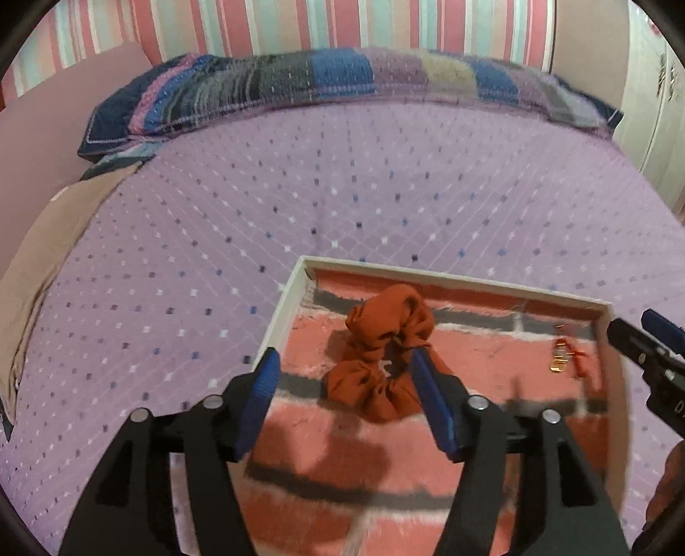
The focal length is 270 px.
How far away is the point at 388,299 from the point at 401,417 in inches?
3.11

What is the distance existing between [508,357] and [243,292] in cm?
25.9

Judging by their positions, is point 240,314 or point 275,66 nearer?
point 240,314

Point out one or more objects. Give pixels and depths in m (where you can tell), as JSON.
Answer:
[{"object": "striped multicolour pillow", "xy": [325, 86], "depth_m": 0.601}, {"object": "pink-and-teal striped wall", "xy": [299, 21]}, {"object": "charm", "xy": [565, 359], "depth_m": 0.179}, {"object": "bed", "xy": [343, 203], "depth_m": 0.327}, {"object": "rust-orange scrunchie", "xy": [378, 353], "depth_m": 0.174}]

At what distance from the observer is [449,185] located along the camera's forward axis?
0.342 m

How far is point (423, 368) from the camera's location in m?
0.099

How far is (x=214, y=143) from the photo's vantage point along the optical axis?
53.0 cm

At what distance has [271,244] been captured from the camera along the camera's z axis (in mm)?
298

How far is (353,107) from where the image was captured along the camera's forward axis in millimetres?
593

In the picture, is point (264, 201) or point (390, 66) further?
point (390, 66)

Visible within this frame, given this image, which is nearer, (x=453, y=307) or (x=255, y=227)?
(x=453, y=307)

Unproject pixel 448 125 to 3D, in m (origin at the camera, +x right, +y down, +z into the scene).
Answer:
(0.238, -0.345, 0.499)

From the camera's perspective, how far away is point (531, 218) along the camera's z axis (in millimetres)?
295

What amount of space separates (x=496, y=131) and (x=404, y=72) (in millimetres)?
317

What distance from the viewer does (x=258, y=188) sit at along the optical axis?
1.227ft

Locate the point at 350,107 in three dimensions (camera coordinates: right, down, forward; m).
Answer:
(0.019, -0.444, 0.595)

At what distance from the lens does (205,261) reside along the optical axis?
0.291m

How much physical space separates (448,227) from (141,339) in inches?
14.54
